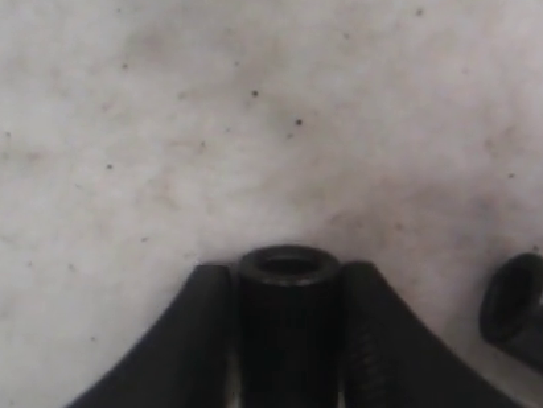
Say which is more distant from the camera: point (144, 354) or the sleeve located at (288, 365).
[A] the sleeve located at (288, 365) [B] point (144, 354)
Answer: [A]
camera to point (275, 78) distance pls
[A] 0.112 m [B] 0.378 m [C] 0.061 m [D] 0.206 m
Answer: [A]
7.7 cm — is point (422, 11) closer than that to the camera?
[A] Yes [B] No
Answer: [B]
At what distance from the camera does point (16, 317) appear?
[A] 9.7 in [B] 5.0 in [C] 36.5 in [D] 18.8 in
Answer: [B]
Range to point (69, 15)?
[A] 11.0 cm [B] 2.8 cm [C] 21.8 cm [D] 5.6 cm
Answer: [A]
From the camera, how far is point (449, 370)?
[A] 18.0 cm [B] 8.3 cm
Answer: [B]
